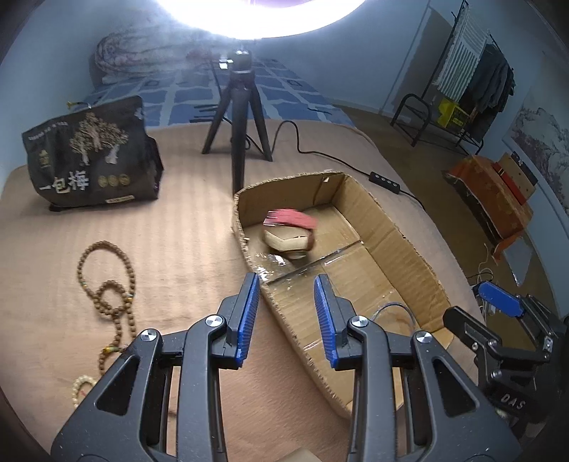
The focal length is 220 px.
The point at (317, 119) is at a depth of 56.0 cm.
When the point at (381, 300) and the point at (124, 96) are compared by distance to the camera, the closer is the point at (381, 300).
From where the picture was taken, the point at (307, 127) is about 49.2 cm away.
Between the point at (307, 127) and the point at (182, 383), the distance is 53.4 cm.
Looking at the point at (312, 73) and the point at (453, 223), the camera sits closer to the point at (453, 223).
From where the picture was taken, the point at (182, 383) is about 4.6 cm away.
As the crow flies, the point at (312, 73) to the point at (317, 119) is 116.5 cm.
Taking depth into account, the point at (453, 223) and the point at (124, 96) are 165.8 cm apart.
